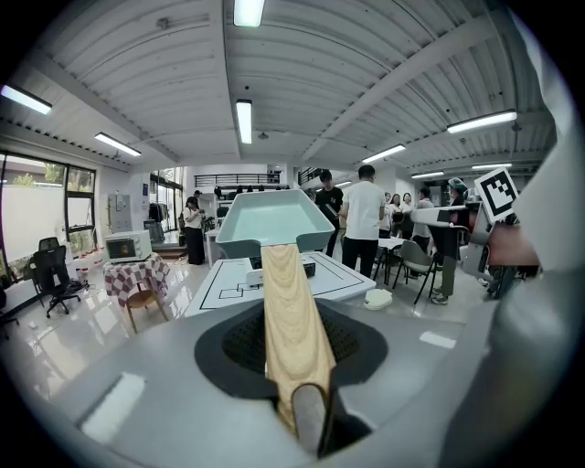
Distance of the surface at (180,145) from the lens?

approximately 248.0cm

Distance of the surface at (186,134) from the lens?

approximately 211.7cm

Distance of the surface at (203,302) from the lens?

approximately 44.3cm

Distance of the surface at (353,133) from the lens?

approximately 251.0cm

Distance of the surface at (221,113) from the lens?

approximately 174.3cm

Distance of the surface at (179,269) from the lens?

approximately 250.9cm

